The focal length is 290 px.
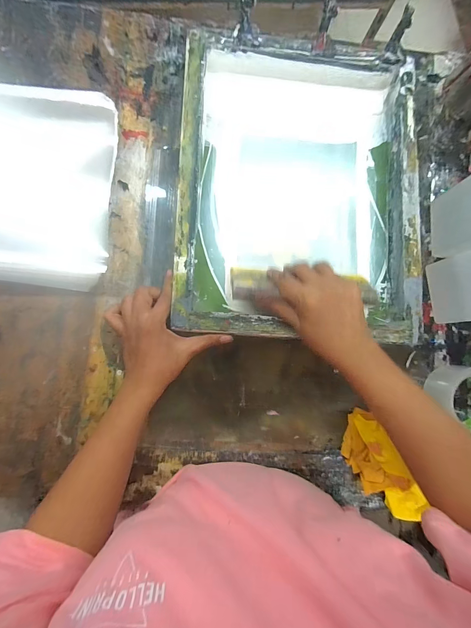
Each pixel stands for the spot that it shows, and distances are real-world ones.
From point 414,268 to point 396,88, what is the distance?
0.286 meters

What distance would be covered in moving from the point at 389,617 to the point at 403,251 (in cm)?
40.0

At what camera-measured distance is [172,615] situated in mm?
194

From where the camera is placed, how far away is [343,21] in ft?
3.398

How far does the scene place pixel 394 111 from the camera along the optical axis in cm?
45.3

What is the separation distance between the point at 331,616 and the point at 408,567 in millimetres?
76

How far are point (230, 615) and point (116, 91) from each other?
2.097 ft

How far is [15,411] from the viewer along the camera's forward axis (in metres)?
0.405

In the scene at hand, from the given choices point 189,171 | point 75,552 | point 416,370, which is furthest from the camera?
point 416,370

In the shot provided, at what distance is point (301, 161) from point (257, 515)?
0.488 metres

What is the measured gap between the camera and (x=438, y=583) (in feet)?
0.674

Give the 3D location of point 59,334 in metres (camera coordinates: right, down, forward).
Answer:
(-0.252, 0.029, 0.417)

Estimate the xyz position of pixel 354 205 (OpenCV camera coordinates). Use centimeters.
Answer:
(18.9, -17.3, 46.3)

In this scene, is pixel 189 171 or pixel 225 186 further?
pixel 225 186

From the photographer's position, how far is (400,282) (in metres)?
0.429

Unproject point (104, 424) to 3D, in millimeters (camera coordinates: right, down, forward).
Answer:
(-161, 136, 360)

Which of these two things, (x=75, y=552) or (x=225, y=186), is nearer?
(x=75, y=552)

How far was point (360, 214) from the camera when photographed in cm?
46.4

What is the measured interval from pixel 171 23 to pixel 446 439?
711mm

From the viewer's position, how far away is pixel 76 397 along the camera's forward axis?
413 mm

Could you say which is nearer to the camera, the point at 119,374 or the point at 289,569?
the point at 289,569

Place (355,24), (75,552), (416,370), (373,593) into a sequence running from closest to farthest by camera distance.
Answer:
(373,593), (75,552), (416,370), (355,24)

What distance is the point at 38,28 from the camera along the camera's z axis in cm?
45.9
